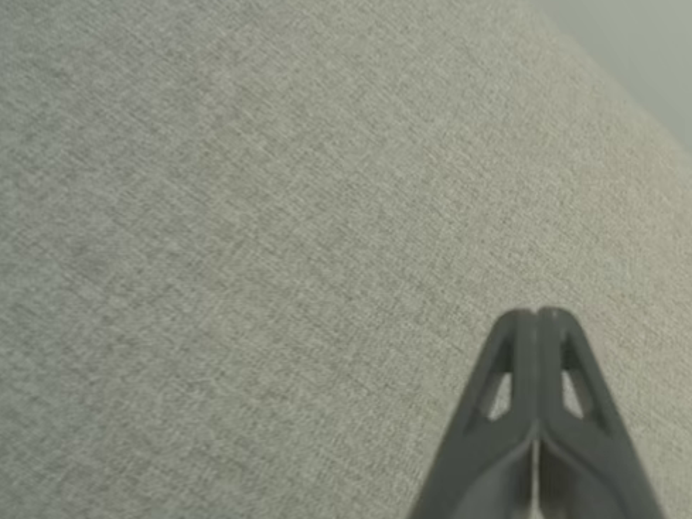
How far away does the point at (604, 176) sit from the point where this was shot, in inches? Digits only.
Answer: 12.2
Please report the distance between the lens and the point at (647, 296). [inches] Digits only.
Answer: 10.6
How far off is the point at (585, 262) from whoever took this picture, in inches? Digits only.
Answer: 10.2
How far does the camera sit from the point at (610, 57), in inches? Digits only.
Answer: 26.7
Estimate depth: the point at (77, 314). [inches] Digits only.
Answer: 6.4
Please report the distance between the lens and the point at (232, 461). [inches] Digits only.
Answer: 6.3
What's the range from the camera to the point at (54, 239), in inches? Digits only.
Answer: 6.6
